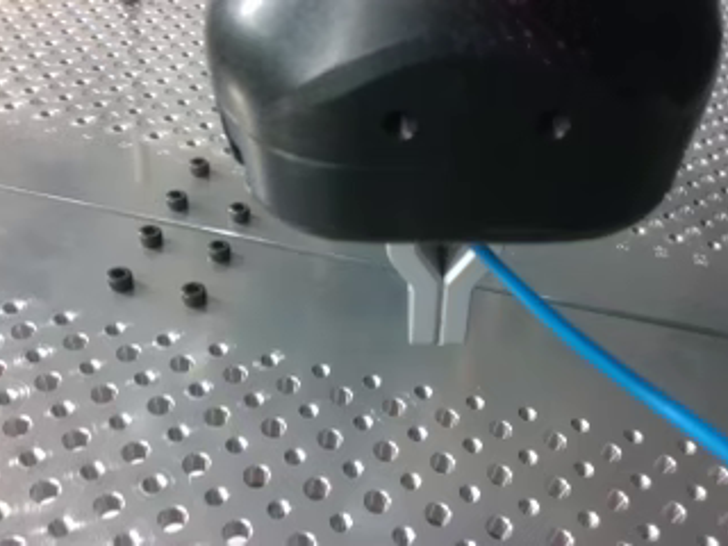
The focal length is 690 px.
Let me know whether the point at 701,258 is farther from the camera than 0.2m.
yes
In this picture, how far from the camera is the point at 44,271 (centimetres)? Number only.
29
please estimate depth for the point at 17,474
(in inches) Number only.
9
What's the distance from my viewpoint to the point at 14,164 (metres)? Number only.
0.34
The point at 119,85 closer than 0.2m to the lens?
no
